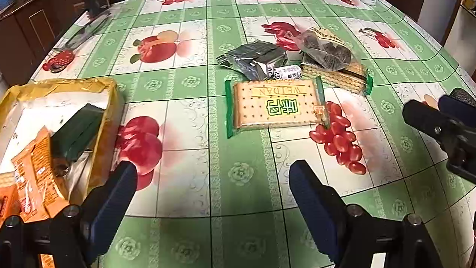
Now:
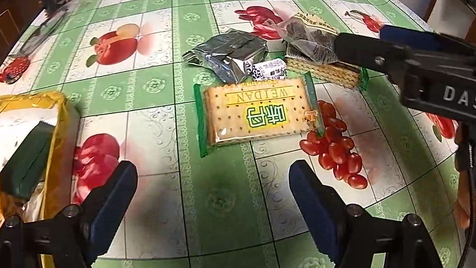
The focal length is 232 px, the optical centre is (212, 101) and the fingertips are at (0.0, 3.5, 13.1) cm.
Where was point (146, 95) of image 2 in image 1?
[184, 88]
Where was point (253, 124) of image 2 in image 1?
[271, 113]
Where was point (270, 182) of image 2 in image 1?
[282, 161]
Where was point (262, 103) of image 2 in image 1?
[279, 97]
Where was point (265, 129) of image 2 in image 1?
[280, 117]
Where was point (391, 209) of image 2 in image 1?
[387, 195]
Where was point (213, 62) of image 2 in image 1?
[241, 64]
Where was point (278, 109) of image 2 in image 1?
[292, 103]
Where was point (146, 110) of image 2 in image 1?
[183, 100]
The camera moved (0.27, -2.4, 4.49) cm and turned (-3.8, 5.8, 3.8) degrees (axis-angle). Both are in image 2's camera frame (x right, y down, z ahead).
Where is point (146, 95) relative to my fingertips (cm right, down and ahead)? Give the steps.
In image 1: (184, 88)
Lens distortion: small
With the camera's turn undone = (184, 88) rotated by (3.8, -5.8, -3.8) degrees = (158, 75)
Disparity in y = 75 - 95 = -20 px
Pixels from centre = 75 - 101 = -26 px
Depth = (focal length × move down - pixels from centre × move ahead) / disparity = (232 × (-2.4) - (-26) × 4.49) / (-20) = (-556.8 - (-116.74)) / (-20) = -440.06 / (-20) = 22.0 cm
Right of the camera = (x - centre x) × depth / focal length = (146 - 212) × 22.0 / 232 = -6.3 cm
Down from the camera = (y - centre y) × depth / focal length = (95 - 101) × 22.0 / 232 = -0.6 cm
From the fingertips = (right, down, depth) - fingertips = (-6.3, -0.6, 22.0) - (0.0, 3.5, 13.1) = (-6.3, -4.1, 8.9) cm
Is that point where the fingertips would close? no
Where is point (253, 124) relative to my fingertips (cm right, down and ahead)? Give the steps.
In image 1: (271, 113)
Lens distortion: small
With the camera's turn undone = (271, 113) rotated by (3.8, -5.8, -3.8) degrees = (247, 94)
Disparity in y = 94 - 124 = -30 px
Pixels from centre = 94 - 101 = -7 px
Depth = (focal length × move down - pixels from centre × move ahead) / disparity = (232 × (-2.4) - (-7) × 4.49) / (-30) = (-556.8 - (-31.43)) / (-30) = -525.37 / (-30) = 17.5 cm
Right of the camera = (x - centre x) × depth / focal length = (253 - 212) × 17.5 / 232 = 3.1 cm
Down from the camera = (y - centre y) × depth / focal length = (124 - 101) × 17.5 / 232 = 1.7 cm
From the fingertips = (right, down, depth) - fingertips = (3.1, 1.7, 17.5) - (0.0, 3.5, 13.1) = (3.1, -1.8, 4.4) cm
Is that point where the fingertips would close? no
